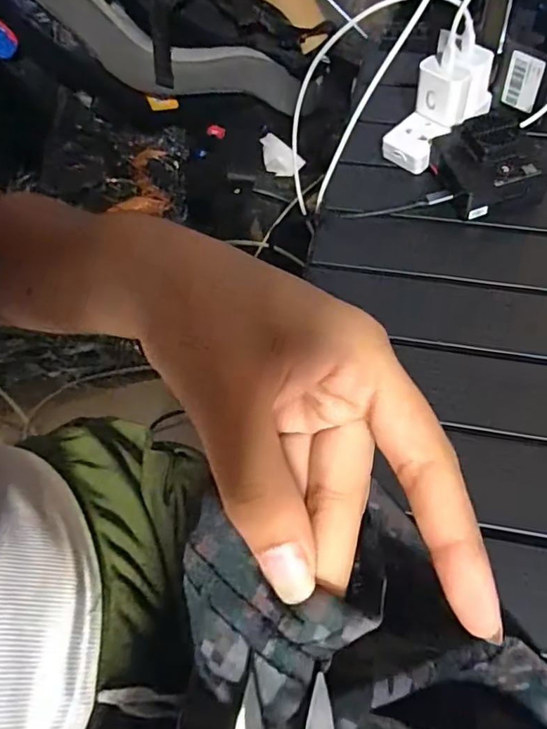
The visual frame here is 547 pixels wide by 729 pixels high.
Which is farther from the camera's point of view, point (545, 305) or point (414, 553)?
point (545, 305)

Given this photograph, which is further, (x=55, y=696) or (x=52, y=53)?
(x=52, y=53)

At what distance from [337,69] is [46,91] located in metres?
0.492

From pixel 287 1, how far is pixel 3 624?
0.858 m

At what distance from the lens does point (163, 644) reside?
0.365 m

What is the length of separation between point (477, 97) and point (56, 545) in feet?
1.541

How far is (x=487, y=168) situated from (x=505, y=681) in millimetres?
337

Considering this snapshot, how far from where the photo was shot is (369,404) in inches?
5.91

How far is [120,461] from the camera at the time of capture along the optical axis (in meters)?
0.429

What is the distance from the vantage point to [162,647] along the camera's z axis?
1.195ft

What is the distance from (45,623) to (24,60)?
2.954 ft

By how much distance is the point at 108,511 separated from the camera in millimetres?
397

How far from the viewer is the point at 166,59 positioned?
789 millimetres

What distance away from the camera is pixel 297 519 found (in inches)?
5.68

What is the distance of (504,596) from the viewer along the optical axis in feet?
0.956

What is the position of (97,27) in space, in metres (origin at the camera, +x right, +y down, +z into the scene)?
(-0.238, -0.474, 0.751)

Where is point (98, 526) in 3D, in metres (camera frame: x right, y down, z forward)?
(-0.106, 0.098, 0.385)

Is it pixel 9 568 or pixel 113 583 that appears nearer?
pixel 9 568

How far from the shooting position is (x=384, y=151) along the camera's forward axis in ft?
1.487

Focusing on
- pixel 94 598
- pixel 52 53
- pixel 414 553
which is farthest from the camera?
pixel 52 53

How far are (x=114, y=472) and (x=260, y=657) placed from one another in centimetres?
29.3

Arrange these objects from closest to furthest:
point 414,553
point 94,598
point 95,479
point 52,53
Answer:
point 414,553 < point 94,598 < point 95,479 < point 52,53

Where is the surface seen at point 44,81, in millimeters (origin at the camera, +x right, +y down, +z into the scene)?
(-356, -461, 888)
